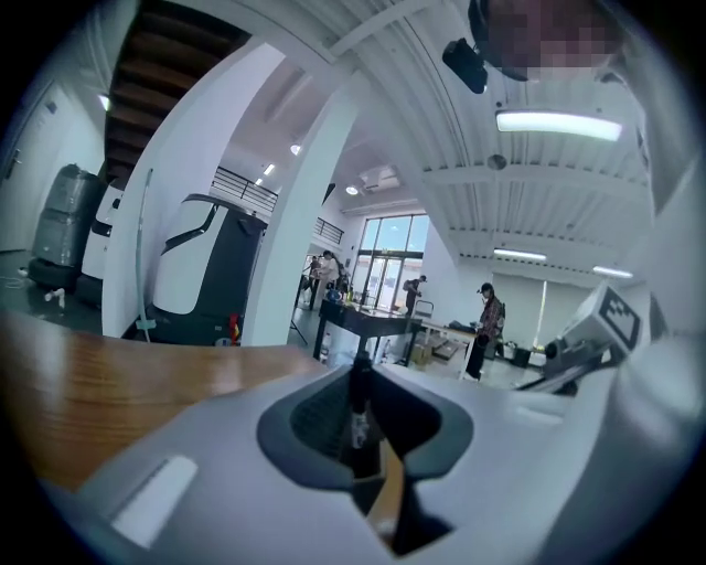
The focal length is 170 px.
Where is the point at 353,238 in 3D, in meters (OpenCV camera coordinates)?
(-0.072, -1.928, 7.168)

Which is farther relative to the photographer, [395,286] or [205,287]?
[395,286]

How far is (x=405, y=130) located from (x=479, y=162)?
3.292 feet

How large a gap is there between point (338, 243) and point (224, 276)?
664.3cm

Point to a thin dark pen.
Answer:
[360,405]

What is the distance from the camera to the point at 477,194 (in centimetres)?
204.4

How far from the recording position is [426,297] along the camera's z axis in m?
4.993

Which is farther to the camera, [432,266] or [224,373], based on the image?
[432,266]

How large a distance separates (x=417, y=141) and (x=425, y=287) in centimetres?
422.7

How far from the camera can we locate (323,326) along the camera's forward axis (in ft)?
4.232

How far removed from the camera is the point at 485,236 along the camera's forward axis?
298.2 cm

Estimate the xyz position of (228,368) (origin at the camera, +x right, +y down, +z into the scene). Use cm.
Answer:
(-29.3, 19.8, 30.7)

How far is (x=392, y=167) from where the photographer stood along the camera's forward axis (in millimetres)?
4501

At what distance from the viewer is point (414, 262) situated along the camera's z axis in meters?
5.663

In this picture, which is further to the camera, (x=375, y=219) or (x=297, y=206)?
(x=375, y=219)

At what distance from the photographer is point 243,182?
460.9 cm

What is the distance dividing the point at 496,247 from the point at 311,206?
4.286 metres

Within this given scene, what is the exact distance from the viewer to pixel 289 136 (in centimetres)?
405.4
